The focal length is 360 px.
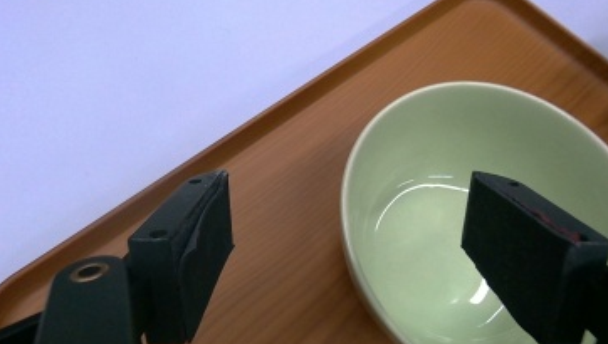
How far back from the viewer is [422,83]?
0.230 m

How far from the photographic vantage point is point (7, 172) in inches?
7.20

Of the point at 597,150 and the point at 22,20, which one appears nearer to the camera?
the point at 597,150

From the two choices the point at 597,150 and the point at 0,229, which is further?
the point at 0,229

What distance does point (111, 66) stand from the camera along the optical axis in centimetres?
21.4

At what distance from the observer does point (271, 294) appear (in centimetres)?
17.1

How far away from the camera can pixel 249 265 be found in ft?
0.574

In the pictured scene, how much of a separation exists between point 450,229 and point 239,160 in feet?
0.387

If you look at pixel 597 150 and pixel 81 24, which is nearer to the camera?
pixel 597 150

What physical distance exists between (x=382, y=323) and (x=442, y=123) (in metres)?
0.096

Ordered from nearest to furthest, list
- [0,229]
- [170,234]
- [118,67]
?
[170,234]
[0,229]
[118,67]

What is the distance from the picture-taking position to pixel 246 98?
21.5cm

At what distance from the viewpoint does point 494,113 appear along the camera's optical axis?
0.530ft

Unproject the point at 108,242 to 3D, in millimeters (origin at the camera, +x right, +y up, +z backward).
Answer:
(-92, -33, -172)

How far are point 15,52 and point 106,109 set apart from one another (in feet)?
0.216

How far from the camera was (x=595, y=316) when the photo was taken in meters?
0.066

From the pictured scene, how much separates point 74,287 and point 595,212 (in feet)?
0.612

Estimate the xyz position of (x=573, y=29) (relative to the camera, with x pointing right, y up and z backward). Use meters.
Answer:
(0.201, 0.107, -0.267)

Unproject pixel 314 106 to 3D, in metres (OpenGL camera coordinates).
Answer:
(0.007, 0.039, -0.216)

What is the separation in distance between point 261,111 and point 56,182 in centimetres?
11.1

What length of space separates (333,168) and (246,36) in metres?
0.106

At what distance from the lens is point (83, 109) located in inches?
7.91

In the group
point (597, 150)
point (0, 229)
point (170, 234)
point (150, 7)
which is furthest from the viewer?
point (150, 7)
